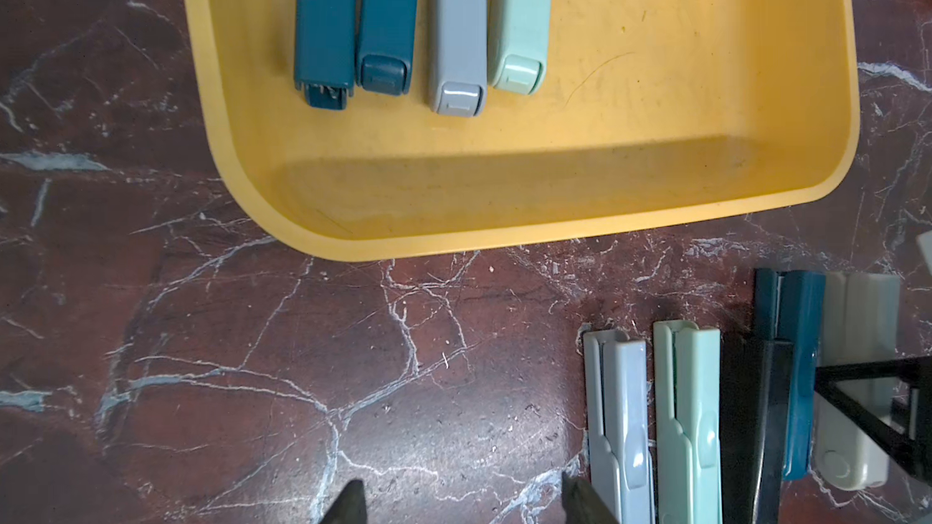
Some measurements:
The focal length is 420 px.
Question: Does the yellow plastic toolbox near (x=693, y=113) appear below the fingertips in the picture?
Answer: No.

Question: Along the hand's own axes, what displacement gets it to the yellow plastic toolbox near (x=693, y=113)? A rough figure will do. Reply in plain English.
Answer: 7in right, 2in up and 10in forward in the gripper frame.

